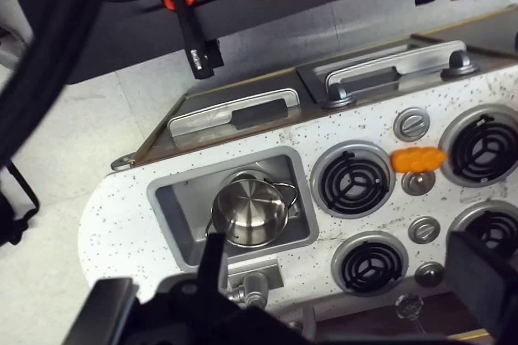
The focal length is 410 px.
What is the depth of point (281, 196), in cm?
69.3
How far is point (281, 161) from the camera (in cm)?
66.9
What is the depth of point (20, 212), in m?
1.316
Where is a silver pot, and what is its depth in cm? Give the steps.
Pixel: (250, 208)
Opposite edges: (213, 201), (287, 221)
Size in pixels = sqrt((287 - 213)^2 + (221 - 201)^2) = 77 px
Real size: about 13.3 cm
Depth = focal length * real size / size in pixels = 410 * 13.3 / 77 = 70.8 cm
